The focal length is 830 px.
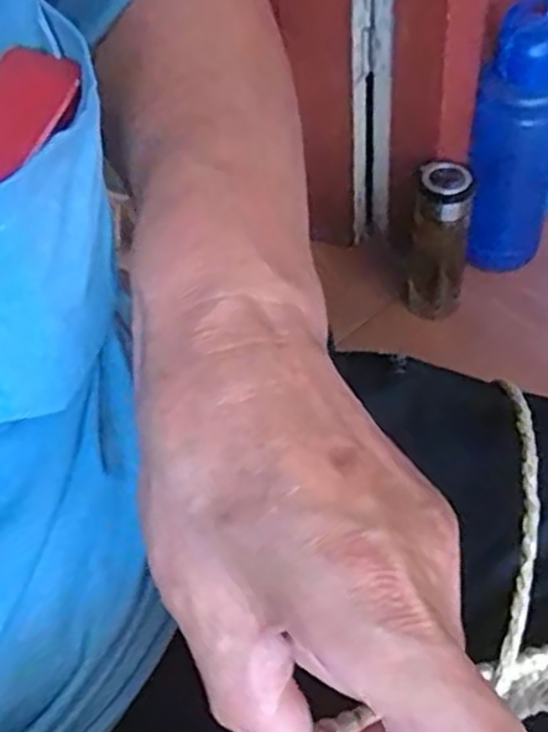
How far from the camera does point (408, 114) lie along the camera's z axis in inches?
36.38

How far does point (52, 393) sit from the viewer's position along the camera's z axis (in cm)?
26.4

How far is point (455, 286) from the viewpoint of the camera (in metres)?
0.999

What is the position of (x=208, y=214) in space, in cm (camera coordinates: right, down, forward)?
(-1.8, -4.4, 24.8)

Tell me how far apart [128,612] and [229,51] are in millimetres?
207

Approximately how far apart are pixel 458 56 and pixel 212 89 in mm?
630

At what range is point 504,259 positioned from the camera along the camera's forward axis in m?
1.025

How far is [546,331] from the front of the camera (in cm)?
99.2

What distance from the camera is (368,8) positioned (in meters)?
0.900

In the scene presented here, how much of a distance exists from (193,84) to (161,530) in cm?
15.5

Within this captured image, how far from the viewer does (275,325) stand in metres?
0.235

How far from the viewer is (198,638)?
22.0 centimetres

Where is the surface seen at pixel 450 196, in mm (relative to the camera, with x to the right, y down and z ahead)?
(189, -177, 874)

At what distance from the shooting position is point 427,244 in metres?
0.969

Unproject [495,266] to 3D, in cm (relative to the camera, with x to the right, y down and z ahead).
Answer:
(28.2, -12.3, 103.5)
